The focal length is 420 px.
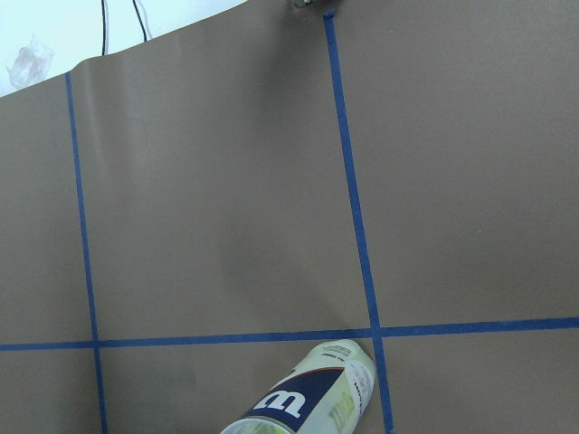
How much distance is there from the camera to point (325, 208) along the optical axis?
469 mm

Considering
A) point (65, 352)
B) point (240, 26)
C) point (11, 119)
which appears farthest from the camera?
point (11, 119)

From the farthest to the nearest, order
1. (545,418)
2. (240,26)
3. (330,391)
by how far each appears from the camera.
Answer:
(240,26), (545,418), (330,391)

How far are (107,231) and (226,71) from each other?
27.8cm

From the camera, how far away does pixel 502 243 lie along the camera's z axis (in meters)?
0.402

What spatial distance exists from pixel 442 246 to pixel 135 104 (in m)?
0.435

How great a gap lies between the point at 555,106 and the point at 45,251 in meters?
0.684

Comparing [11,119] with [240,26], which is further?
[11,119]

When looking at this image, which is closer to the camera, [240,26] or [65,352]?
[240,26]

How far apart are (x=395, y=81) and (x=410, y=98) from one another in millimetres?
24

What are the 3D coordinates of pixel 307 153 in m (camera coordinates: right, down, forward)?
(0.020, -0.071, 0.477)

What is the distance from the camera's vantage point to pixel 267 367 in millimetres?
495

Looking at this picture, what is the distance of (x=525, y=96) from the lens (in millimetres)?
395

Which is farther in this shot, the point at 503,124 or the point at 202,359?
the point at 202,359

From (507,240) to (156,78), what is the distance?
1.525 feet

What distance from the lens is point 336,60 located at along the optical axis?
1.523 ft

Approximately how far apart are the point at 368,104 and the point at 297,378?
28.7 centimetres

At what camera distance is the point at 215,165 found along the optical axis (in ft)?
1.714

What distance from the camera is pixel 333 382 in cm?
34.6

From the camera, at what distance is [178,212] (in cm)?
54.3

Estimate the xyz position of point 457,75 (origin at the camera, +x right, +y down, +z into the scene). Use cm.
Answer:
(16.8, -14.0, 41.8)

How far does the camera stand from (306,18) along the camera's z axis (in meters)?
0.477

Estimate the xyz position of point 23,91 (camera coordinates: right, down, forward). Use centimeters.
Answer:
(-42.0, -19.5, 65.4)
